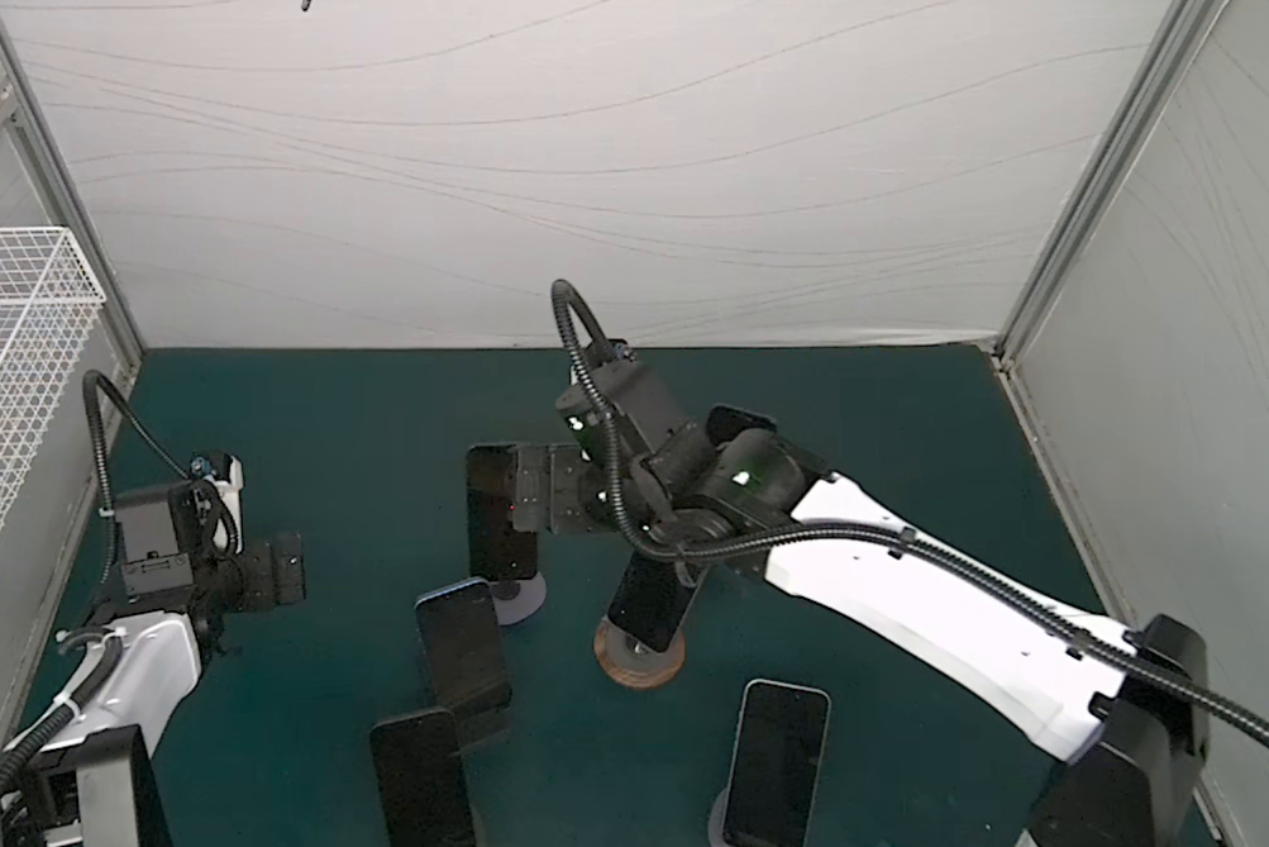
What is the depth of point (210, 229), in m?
1.13
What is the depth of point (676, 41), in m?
0.95
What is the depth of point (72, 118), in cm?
101.1
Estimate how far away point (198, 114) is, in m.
1.01
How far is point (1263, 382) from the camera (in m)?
0.85
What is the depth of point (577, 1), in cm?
91.6
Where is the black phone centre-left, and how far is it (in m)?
(461, 637), 0.822 m
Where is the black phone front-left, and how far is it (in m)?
(427, 795), 0.776 m
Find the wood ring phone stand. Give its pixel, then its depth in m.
(629, 662), 0.950 m
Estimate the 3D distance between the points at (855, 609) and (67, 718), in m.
0.43
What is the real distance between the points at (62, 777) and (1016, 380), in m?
1.25
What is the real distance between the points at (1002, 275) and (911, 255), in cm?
12.9
